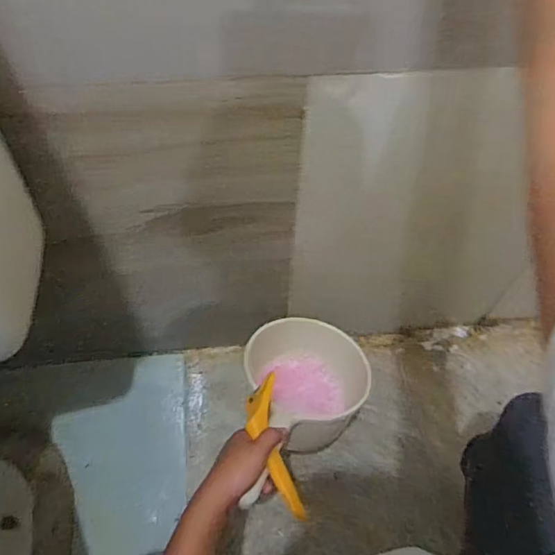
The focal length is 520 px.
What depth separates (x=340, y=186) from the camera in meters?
0.613

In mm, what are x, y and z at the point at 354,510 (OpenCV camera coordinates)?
(127, 386, 853)

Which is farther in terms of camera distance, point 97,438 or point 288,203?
point 97,438

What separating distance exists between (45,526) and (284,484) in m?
0.437

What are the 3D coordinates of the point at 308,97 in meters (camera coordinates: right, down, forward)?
(0.030, -0.174, 0.500)

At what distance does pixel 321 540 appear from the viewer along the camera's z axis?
827 millimetres

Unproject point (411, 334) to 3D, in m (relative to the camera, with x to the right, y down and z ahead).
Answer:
(0.252, 0.107, 0.970)

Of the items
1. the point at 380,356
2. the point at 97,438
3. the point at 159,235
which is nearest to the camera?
the point at 159,235

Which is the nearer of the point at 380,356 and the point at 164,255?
the point at 164,255

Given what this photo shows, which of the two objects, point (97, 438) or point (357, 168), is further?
point (97, 438)

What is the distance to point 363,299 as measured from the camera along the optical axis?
0.859 m

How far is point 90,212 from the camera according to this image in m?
0.599

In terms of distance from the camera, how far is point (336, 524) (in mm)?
841

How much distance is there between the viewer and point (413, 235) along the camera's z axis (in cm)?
78.5

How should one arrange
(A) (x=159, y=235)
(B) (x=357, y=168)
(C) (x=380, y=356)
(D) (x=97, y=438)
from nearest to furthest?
1. (B) (x=357, y=168)
2. (A) (x=159, y=235)
3. (D) (x=97, y=438)
4. (C) (x=380, y=356)

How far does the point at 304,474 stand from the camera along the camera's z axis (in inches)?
33.90

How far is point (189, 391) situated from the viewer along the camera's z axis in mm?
910

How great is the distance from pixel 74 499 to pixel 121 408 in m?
0.153

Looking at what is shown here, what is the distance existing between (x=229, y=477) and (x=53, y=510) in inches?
16.24

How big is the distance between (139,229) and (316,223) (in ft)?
0.740

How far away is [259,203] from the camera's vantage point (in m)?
0.644

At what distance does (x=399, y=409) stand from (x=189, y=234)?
499 millimetres

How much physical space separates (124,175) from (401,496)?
0.675m
